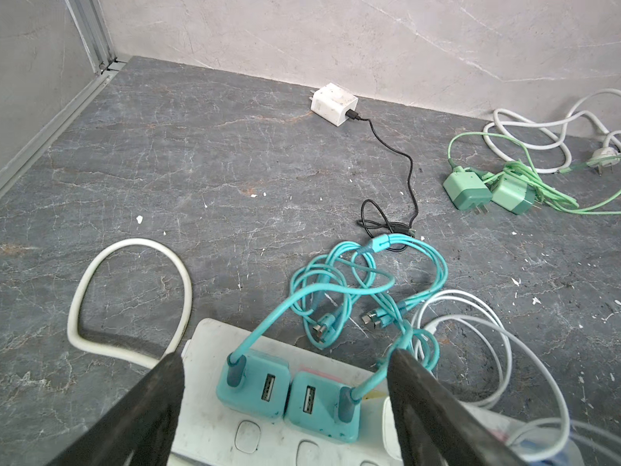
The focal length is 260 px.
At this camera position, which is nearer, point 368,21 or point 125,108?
point 125,108

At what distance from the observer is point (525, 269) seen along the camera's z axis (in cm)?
34.4

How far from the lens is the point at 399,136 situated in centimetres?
44.8

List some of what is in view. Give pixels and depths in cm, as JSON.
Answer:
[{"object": "strip", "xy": [213, 423], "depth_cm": 16.7}]

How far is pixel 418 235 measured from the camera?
33.8 centimetres

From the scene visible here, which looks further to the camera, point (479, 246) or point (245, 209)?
point (479, 246)

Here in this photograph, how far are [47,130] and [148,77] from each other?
177 millimetres

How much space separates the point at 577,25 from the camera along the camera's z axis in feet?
1.454

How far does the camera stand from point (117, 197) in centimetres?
27.9

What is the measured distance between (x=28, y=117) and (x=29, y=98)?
0.026 meters

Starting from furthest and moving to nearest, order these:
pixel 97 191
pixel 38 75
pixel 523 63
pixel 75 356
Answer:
pixel 523 63
pixel 38 75
pixel 97 191
pixel 75 356

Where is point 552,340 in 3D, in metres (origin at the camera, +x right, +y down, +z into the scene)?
(0.247, 0.103, 0.298)

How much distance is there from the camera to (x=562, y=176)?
471 mm

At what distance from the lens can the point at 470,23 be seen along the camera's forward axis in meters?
0.438

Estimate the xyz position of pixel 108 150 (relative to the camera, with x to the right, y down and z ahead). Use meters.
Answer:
(-0.263, -0.100, 0.312)

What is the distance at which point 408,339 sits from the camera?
8.70 inches

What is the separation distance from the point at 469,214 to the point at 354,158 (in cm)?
17.2

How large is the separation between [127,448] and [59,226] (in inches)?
11.45
